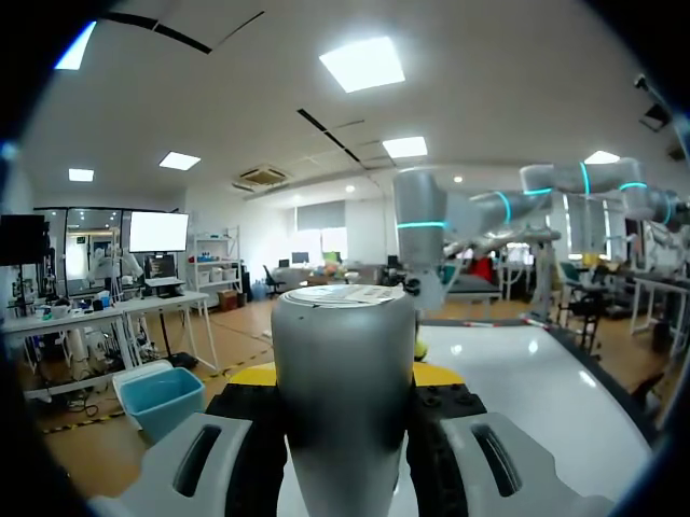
**Question:** At what distance from the camera does the probe located at (343,357) appear?
**Answer:** 0.06 m

**Question:** If I'm looking through this camera, how far away is the surface at (246,310)?
**Answer:** 4.00 m

**Question:** Depth of the surface at (193,372) from the viewer?
**Answer:** 1.59 m

**Question:** Check if the surface at (252,163) is closer to camera than the surface at (375,245).
**Answer:** Yes

**Question:** Looking at this photo, would you say the surface at (364,106) is nearer to the camera than the surface at (266,151)?
**Answer:** Yes

**Question:** Quick check: how far is the surface at (252,163) from the probe located at (343,357)?
**Answer:** 4.00 m

